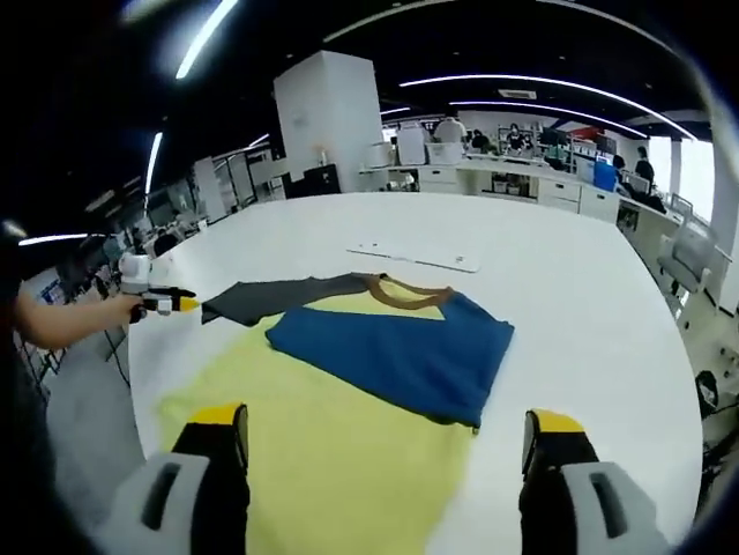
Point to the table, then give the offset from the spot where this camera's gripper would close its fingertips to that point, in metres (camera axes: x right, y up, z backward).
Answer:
(577, 266), offset (0.397, 0.120, -0.256)

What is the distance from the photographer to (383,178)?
2887mm

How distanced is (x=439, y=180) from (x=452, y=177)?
0.432ft

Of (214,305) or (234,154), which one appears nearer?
(214,305)

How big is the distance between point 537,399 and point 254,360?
0.350 metres

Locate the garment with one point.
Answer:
(346,405)

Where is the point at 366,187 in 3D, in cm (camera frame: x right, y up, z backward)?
(-18.7, 134.7, -278.1)

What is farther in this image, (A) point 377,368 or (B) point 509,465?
(A) point 377,368

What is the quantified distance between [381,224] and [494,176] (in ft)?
14.302

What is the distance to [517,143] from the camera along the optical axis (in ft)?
13.423

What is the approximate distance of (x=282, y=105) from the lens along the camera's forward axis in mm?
2291

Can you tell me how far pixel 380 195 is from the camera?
3.496 ft

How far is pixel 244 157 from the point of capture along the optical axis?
4.744 m

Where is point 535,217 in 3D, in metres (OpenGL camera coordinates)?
(0.485, 0.252, -0.632)

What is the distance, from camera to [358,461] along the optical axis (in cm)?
17.9

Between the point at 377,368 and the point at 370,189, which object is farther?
the point at 370,189

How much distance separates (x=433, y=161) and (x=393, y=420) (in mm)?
2386

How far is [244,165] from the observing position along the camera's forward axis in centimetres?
485.6

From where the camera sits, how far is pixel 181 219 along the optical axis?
12.237ft
